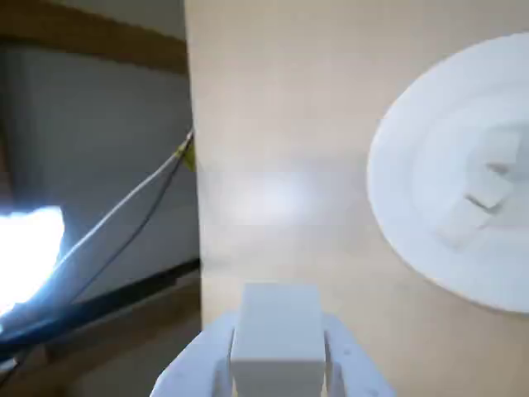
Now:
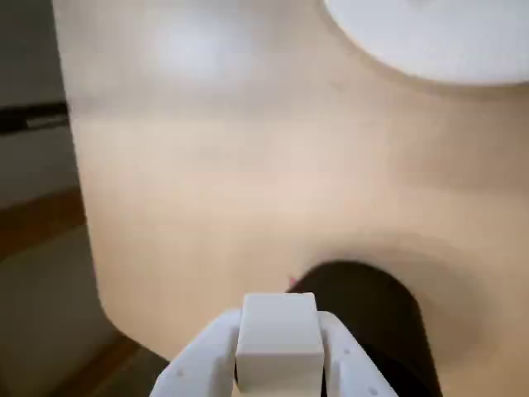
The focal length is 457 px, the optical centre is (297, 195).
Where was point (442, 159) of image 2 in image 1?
[492, 345]
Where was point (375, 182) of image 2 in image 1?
[442, 359]
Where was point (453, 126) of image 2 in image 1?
[502, 322]
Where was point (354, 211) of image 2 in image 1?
[424, 377]
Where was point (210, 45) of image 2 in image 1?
[322, 239]
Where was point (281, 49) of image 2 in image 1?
[380, 254]
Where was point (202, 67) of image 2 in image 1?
[314, 255]
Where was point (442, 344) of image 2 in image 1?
out of view
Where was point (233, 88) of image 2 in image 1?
[339, 277]
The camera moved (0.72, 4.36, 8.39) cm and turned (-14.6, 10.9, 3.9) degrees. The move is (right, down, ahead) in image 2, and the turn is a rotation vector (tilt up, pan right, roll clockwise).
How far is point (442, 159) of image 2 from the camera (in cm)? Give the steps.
Match in image 1: (492, 345)
Lens distortion: too large to triangulate
Depth ≈ 24.5 cm
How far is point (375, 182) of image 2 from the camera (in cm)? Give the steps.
Match in image 1: (442, 359)
Lens distortion: too large to triangulate
Depth ≈ 27.4 cm
